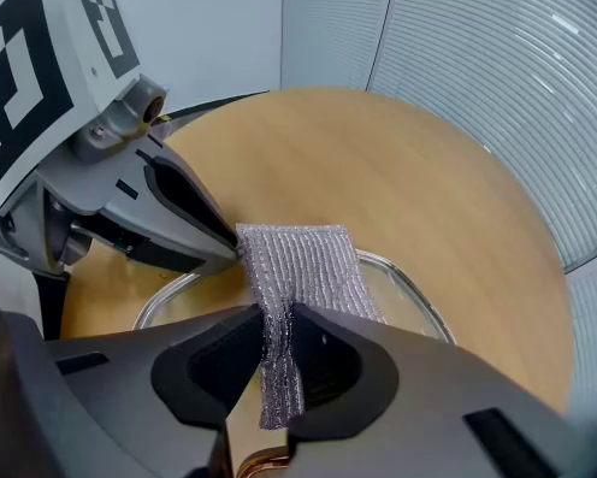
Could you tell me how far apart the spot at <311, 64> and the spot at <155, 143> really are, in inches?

approx. 53.1in

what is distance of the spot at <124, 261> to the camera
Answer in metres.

approx. 0.143m

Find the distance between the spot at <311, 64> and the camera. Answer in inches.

approx. 34.6in

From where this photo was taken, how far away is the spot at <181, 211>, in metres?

approx. 0.088m

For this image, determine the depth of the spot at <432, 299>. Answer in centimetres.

approx. 16.4cm

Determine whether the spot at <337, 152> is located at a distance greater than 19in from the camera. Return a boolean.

false

